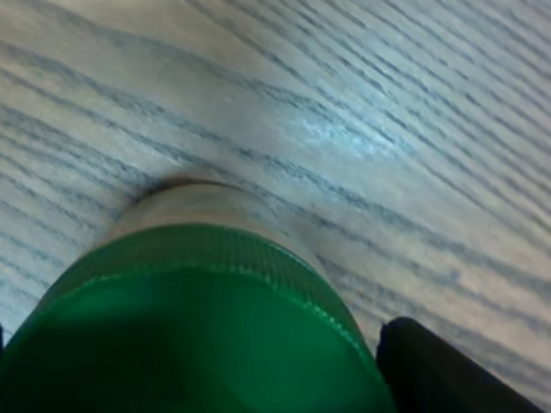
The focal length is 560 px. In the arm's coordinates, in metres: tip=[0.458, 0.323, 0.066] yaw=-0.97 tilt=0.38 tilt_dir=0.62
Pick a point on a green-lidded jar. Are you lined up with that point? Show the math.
Green-lidded jar: pixel (190, 348)
Going straight down, the gripper lands at: (200, 345)
Gap right in the picture ≈ -0.001 m
Gap up in the picture ≈ 0.008 m
Picture right, in the arm's axes = (cos(yaw), sin(yaw)) = (cos(-0.97), sin(-0.97)) = (0.565, -0.825)
Picture up, in the arm's axes = (-sin(yaw), cos(yaw)) = (0.825, 0.565)
Move = gap right × picture right + gap up × picture up = -0.001 × (0.565, -0.825) + 0.008 × (0.825, 0.565) = (0.006, 0.005) m
New position = tip + move = (0.458, 0.323) + (0.006, 0.005) = (0.464, 0.328) m
Distance to move = √(0.006² + 0.005²) = 0.008 m
Lined up (within 0.02 m)? 0.008 < 0.02, so yes
